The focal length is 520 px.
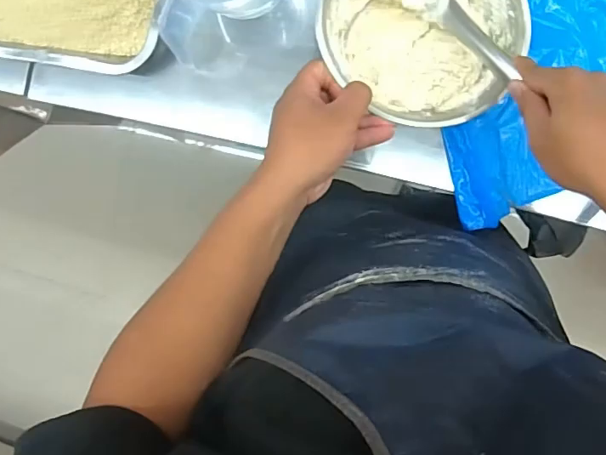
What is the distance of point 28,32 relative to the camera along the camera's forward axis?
476 millimetres

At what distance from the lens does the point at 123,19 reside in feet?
1.566

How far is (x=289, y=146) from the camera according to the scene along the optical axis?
1.295 feet

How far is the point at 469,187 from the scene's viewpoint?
52.9 cm

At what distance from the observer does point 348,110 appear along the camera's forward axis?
0.412 metres

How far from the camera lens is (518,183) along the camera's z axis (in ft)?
1.677

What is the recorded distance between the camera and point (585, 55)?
0.485m

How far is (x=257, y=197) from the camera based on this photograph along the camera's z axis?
382 millimetres

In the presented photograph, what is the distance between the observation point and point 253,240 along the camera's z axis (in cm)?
38.4
